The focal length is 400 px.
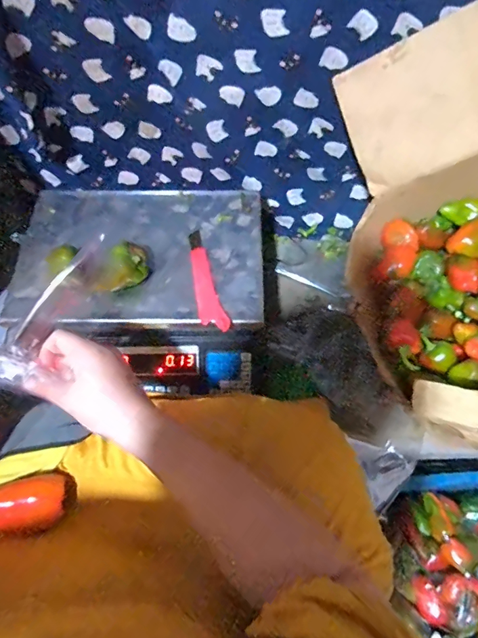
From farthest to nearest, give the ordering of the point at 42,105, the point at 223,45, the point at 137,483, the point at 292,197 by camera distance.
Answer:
the point at 292,197, the point at 42,105, the point at 223,45, the point at 137,483

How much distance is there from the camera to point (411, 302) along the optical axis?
579 millimetres

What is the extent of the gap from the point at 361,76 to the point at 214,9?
19.7 cm

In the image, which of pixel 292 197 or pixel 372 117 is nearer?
pixel 372 117

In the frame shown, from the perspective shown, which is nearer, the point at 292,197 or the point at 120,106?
the point at 120,106

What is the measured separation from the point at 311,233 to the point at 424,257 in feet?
0.707

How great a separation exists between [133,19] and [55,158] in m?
0.266

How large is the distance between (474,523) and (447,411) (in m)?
0.630

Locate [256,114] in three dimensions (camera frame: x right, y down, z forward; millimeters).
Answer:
(26, -297, 588)

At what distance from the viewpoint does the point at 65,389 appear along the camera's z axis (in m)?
0.366

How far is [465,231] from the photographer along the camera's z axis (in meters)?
0.557

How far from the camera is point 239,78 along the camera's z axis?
1.766 ft

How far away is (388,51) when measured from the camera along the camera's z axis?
0.495 m

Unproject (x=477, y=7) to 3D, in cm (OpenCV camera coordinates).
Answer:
(26.8, -35.0, 45.4)

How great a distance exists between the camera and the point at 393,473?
563 millimetres

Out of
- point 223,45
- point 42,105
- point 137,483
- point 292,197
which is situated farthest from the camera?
point 292,197

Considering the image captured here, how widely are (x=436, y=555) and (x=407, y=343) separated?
52.1cm

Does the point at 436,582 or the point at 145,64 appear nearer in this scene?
the point at 145,64

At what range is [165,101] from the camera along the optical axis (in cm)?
56.6

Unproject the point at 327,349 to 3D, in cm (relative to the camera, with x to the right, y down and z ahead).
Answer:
(13.4, 4.6, 61.3)

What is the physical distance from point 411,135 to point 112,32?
15.71 inches

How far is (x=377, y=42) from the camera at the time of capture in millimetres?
498

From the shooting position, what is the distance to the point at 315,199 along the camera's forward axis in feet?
2.326
